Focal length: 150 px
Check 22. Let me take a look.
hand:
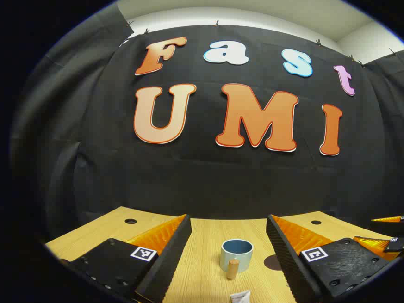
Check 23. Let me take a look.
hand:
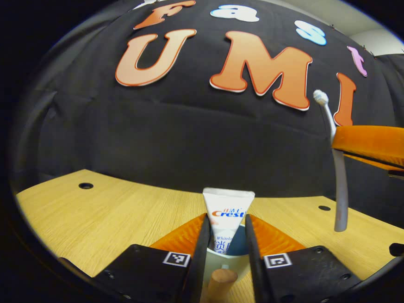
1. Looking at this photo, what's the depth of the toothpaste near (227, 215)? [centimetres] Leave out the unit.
12.7
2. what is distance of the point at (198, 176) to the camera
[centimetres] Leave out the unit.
51.5
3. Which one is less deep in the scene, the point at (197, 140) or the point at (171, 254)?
point at (171, 254)
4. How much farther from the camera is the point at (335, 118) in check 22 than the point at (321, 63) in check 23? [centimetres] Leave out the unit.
16.6
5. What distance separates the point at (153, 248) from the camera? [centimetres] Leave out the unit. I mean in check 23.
7.2
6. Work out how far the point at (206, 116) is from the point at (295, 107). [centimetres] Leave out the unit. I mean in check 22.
44.9
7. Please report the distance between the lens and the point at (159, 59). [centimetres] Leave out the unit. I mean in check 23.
43.2
